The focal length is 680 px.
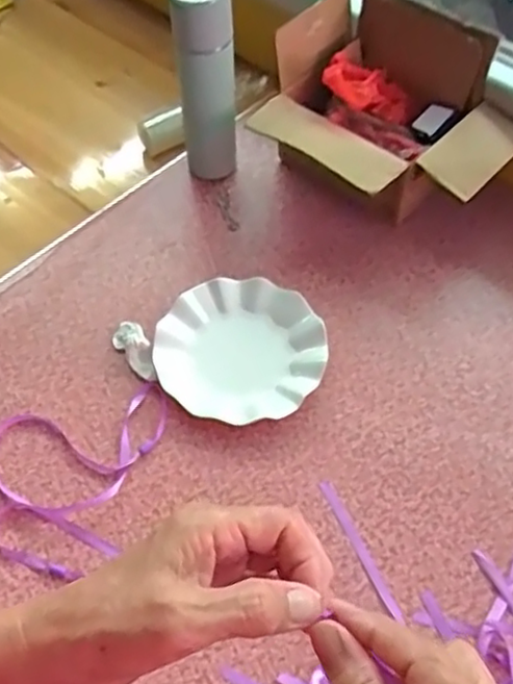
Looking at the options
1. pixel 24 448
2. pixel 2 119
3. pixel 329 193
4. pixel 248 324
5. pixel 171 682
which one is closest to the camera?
pixel 171 682

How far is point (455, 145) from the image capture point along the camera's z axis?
783 mm

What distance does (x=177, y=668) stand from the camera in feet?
1.893

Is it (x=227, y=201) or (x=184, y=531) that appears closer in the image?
(x=184, y=531)

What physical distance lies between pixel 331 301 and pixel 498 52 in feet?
1.128

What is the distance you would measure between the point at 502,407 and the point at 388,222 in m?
0.272

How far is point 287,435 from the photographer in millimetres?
703

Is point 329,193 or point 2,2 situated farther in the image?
point 2,2

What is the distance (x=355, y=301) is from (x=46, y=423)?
37.2 centimetres

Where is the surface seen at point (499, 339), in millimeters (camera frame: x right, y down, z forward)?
(274, -2, 770)

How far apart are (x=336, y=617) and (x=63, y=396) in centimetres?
51.0

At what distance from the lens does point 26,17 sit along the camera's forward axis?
3.861 ft

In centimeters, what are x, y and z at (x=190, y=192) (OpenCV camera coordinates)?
(-8.6, -19.6, 89.9)

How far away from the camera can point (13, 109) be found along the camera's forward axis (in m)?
1.085

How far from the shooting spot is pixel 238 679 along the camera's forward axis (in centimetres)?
57.0

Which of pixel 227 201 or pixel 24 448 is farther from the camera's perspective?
pixel 227 201

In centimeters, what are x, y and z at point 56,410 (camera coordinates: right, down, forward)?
(-21.4, 7.4, 72.3)

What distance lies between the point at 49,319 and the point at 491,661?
0.574 m

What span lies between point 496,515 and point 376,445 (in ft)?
0.434

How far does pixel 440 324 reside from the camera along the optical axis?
0.782m

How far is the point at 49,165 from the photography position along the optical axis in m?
1.093

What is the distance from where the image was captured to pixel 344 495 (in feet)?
2.187

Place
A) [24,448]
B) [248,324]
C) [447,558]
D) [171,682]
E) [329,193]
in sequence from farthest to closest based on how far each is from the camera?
[329,193] → [248,324] → [24,448] → [447,558] → [171,682]
